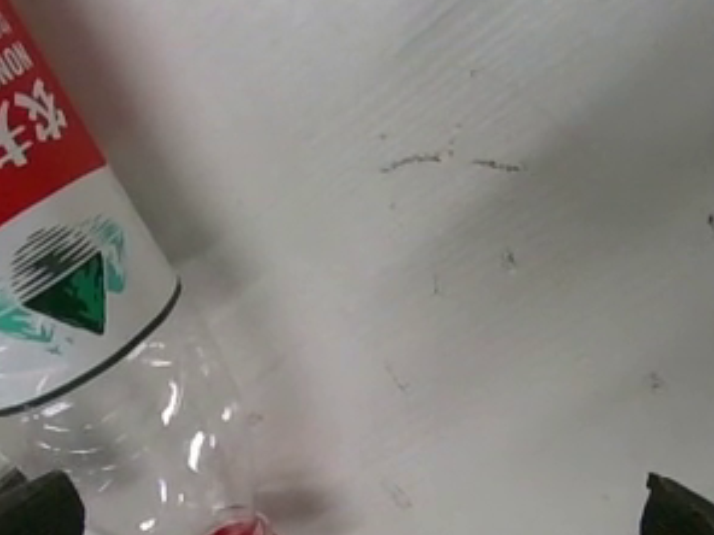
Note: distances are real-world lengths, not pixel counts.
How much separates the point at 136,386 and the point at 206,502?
4.7 cm

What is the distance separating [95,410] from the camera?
0.751ft

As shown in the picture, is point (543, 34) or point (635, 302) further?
point (635, 302)

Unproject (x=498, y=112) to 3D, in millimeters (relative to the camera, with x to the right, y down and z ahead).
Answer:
(34, -37, 231)

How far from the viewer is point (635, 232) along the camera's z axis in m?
0.239

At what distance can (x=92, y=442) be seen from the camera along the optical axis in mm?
234

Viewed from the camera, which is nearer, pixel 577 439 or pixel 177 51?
pixel 177 51

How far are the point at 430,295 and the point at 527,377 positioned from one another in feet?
0.124

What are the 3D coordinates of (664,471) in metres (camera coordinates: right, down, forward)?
(0.092, 0.061, 0.274)

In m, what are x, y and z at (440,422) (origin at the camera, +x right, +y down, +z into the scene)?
(0.025, 0.047, 0.283)

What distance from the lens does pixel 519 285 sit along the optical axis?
0.832 ft

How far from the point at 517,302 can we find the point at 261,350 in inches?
3.07

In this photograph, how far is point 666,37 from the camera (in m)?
0.215

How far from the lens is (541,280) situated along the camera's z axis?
0.251 metres

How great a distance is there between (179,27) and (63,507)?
13.4cm

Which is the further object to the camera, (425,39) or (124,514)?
(124,514)

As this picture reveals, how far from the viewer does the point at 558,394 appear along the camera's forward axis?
268 mm

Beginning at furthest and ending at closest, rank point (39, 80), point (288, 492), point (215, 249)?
point (288, 492) → point (215, 249) → point (39, 80)

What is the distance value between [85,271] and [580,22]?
0.125 m

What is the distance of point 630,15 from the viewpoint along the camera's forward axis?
21.4 centimetres

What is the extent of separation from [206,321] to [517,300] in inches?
3.61

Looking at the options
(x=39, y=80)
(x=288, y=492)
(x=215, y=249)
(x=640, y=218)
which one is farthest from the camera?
(x=288, y=492)

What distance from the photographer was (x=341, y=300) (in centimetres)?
26.8
